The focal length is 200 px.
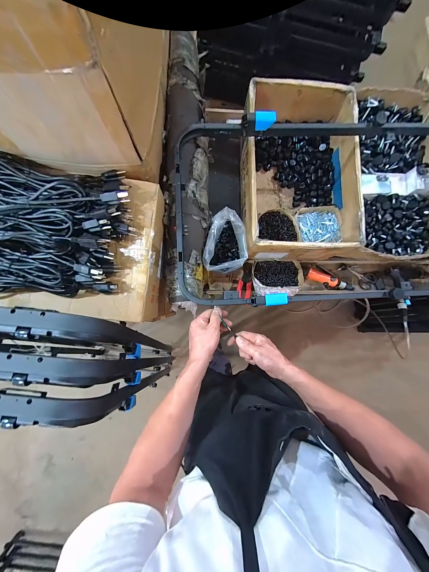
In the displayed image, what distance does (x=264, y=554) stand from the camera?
192mm

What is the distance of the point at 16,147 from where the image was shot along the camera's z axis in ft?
1.379

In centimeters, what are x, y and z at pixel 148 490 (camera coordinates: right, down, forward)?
(-10.5, 32.6, 32.1)

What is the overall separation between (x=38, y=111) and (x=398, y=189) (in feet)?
3.580

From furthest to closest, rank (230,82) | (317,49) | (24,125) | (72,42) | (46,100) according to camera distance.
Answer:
(230,82) > (317,49) > (24,125) > (46,100) > (72,42)

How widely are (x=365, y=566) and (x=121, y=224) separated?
588 millimetres

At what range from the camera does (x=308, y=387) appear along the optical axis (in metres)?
0.430

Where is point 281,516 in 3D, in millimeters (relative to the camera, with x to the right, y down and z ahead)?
(74, 254, 223)

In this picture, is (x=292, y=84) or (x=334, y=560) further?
(x=292, y=84)

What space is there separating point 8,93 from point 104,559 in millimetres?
631

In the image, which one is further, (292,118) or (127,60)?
(292,118)

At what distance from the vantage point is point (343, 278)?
82.0 cm

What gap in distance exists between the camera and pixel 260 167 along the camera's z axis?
770 millimetres

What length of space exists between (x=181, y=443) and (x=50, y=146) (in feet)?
2.119

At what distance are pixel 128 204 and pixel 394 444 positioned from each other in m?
0.697

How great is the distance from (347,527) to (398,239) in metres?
0.845

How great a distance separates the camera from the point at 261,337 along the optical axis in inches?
20.07

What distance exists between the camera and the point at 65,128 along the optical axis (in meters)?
0.374

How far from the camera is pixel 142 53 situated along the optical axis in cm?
38.4

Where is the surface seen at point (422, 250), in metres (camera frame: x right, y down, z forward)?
(0.742, -0.126, 0.719)

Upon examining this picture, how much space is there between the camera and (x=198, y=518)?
0.749 feet

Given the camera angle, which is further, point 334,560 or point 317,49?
point 317,49

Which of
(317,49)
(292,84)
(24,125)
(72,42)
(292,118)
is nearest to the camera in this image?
(72,42)
